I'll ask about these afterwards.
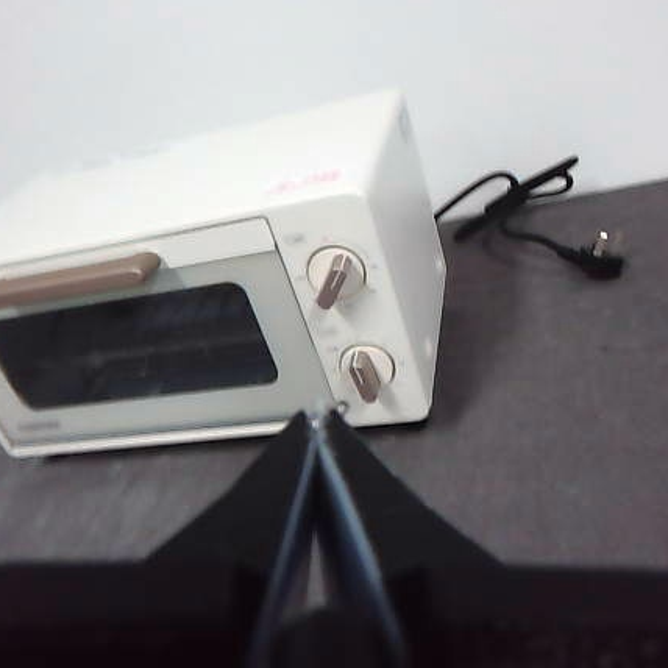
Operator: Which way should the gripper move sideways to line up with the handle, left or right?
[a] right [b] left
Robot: [b]
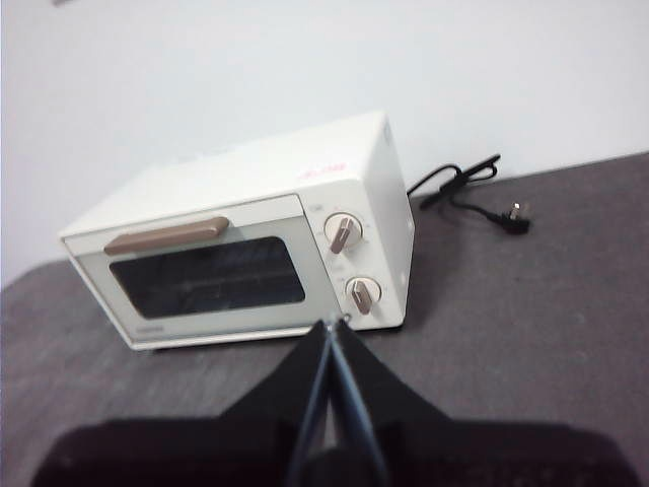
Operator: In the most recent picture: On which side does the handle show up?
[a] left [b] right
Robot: [a]
